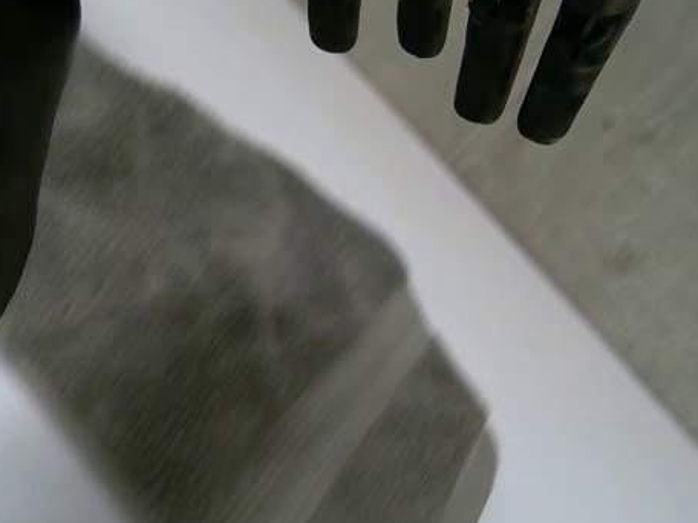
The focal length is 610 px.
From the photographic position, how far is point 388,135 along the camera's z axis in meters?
0.692

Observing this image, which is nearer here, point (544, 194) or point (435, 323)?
point (435, 323)

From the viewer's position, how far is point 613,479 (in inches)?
18.81

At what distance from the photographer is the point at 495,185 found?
2.286 feet

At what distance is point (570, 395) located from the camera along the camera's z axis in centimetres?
53.2

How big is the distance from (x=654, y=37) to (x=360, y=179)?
30.8 centimetres

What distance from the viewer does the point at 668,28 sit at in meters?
0.584

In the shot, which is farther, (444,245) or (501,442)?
(444,245)

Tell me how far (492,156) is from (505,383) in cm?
30.3

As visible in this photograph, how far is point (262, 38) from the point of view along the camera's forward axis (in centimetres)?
67.3

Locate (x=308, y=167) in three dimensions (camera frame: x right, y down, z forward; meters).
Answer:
(-0.036, -0.083, 0.534)

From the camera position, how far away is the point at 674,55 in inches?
23.00

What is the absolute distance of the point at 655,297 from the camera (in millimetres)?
620

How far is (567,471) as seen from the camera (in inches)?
17.62

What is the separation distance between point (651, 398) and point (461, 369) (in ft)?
0.921

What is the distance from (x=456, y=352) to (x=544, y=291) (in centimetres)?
21.9

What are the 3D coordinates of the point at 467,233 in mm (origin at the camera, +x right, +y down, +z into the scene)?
(122, -29, 636)

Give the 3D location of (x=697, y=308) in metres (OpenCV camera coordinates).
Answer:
(0.333, 0.045, 0.601)

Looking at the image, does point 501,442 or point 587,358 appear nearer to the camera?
point 501,442

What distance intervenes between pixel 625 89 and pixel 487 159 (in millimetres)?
153

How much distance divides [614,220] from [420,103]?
25.8 centimetres
